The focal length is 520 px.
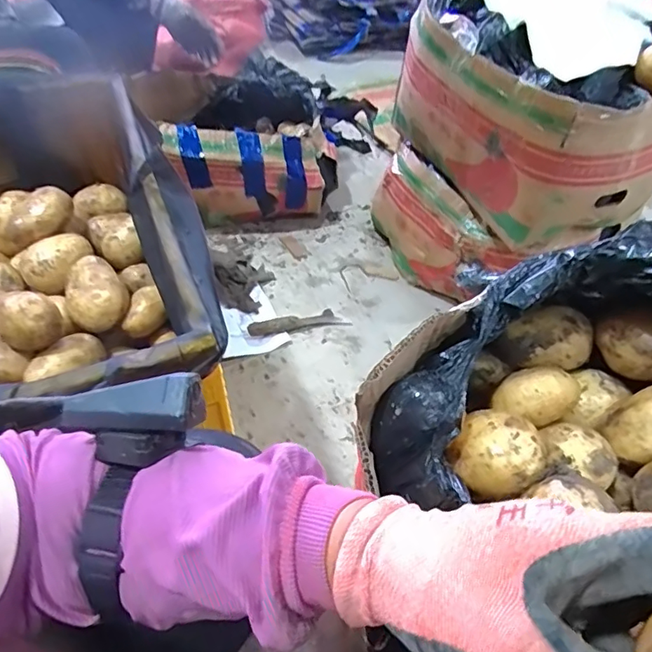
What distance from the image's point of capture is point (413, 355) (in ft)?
1.28

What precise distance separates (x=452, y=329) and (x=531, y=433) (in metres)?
0.10

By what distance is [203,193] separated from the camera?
3.829ft

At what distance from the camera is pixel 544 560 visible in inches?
7.07

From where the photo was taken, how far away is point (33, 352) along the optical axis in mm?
601

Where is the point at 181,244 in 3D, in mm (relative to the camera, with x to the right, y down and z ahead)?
(-161, -90, 584)

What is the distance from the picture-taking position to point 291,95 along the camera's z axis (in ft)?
4.40

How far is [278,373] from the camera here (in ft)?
3.31

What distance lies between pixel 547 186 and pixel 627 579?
746mm

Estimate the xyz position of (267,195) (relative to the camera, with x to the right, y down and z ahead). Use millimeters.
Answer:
(-134, -300, 1213)

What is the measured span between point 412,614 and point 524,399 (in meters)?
0.26

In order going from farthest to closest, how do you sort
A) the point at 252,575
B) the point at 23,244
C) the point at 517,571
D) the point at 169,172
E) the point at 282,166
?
1. the point at 282,166
2. the point at 23,244
3. the point at 169,172
4. the point at 252,575
5. the point at 517,571

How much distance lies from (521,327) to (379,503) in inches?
11.46

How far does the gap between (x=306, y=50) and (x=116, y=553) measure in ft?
6.90

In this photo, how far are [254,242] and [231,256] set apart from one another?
10.4 centimetres

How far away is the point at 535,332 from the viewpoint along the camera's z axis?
1.506 ft

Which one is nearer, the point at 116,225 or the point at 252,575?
the point at 252,575

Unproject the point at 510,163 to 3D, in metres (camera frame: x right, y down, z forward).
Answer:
(0.291, -0.256, 0.823)

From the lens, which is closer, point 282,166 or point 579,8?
point 579,8

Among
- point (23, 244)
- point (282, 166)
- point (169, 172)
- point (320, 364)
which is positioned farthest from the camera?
point (282, 166)

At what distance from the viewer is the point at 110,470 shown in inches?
10.84

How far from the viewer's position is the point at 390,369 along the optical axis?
1.220 ft

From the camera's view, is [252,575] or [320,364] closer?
[252,575]
